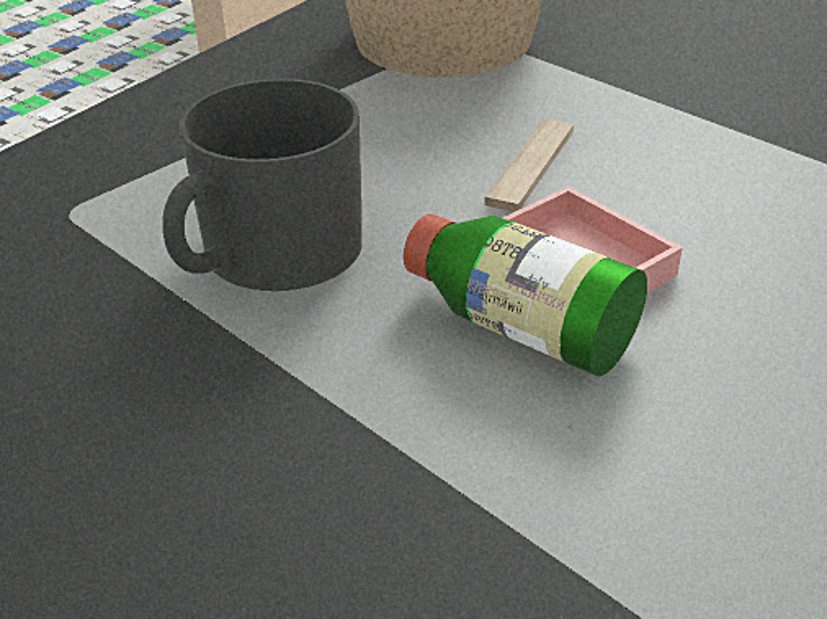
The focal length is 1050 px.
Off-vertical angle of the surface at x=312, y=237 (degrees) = 2
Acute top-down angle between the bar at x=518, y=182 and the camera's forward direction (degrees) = 25
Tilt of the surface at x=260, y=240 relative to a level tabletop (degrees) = 88
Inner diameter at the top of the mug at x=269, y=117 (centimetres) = 8.1
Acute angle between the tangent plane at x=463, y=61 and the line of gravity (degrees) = 13
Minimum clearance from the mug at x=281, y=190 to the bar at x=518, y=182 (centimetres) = 7.2
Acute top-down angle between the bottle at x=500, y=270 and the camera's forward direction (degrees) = 52
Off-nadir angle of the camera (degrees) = 53
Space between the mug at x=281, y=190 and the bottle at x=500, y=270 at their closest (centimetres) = 3.8
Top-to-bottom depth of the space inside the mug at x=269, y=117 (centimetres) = 6.8
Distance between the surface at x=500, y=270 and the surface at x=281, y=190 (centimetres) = 10.8
